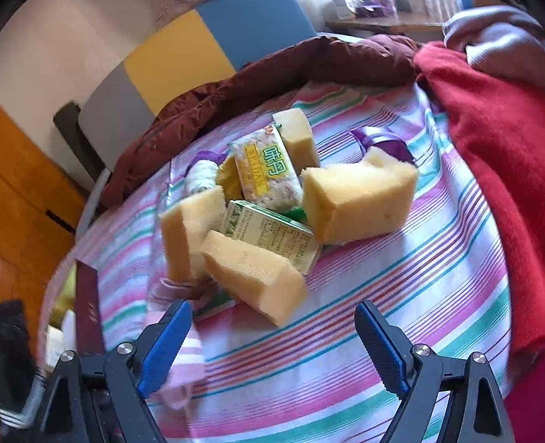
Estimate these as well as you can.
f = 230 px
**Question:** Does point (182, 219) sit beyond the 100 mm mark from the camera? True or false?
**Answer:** true

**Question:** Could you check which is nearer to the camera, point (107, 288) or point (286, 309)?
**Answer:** point (286, 309)

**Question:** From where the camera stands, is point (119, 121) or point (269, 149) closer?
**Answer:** point (269, 149)

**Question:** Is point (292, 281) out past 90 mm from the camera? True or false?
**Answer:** true

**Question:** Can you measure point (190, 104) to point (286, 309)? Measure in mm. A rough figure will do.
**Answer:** 528 mm

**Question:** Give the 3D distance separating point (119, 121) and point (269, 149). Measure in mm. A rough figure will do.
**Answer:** 959 mm

